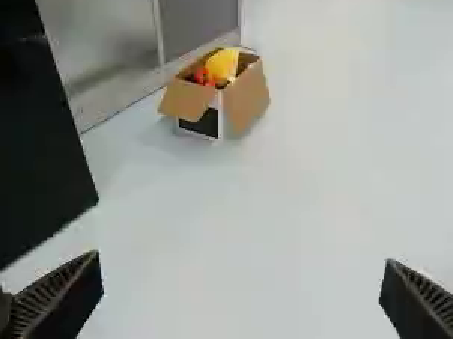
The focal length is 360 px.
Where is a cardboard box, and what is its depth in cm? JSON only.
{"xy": [205, 110], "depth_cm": 166.1}
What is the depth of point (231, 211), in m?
1.411
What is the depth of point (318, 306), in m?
1.110
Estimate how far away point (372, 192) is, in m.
1.530
